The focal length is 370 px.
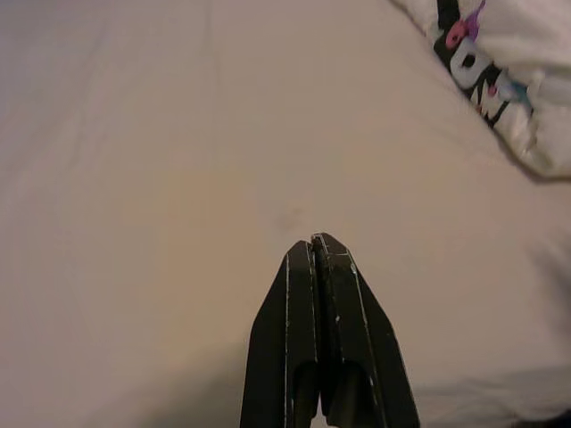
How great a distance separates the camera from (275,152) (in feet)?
1.17

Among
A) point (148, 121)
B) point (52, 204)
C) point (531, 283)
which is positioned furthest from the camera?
point (148, 121)

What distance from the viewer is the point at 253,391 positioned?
6.4 centimetres

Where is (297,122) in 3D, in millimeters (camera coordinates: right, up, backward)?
(7, 97, -386)

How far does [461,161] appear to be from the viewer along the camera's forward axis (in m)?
0.35

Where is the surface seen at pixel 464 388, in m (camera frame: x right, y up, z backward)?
(0.122, -0.123, -0.255)

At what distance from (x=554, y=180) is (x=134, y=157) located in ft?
1.32

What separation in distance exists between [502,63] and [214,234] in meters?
0.32

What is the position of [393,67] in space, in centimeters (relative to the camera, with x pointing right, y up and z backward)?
(12.6, 18.1, -44.7)

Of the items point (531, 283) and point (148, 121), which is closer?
point (531, 283)

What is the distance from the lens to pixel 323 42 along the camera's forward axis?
1.612 ft

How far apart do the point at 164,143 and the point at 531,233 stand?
34.9cm

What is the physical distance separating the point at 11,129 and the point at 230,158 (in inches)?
10.33

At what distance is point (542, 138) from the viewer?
0.32 m

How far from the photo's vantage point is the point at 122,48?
0.51 m

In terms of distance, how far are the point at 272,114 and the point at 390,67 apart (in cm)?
16.8

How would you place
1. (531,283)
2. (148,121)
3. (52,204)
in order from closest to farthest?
(531,283), (52,204), (148,121)

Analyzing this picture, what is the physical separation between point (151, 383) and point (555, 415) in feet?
0.93

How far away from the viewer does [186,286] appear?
0.28m

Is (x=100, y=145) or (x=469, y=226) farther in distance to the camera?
(x=100, y=145)

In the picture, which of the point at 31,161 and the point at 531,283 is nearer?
the point at 531,283

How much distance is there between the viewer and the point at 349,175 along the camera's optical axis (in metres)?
0.34

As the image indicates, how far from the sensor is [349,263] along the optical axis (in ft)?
0.27
